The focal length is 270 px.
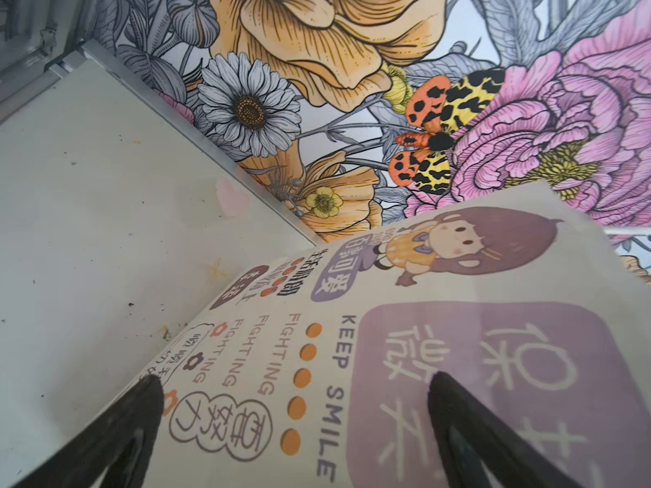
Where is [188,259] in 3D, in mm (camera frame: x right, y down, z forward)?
(-143, 15, 272)

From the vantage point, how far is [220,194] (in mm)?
326

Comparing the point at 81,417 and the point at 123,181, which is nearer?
the point at 81,417

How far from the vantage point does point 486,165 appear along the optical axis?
361mm

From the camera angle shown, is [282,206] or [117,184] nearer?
[117,184]

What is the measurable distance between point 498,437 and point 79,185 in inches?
11.79

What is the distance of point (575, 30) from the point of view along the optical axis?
0.834 feet

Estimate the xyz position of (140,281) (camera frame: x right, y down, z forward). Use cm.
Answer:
(-16.5, 3.1, 22.9)

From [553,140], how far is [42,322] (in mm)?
503

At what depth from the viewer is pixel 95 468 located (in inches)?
2.42

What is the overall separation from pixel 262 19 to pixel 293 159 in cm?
15.5

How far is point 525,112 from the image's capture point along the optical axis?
1.013ft

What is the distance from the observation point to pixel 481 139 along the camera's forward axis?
1.099ft

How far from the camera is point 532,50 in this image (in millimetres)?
266

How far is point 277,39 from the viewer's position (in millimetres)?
267

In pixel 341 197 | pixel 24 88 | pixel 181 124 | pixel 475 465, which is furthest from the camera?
pixel 341 197

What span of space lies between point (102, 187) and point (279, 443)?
246 mm

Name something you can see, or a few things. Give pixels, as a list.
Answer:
- bag [445,338]
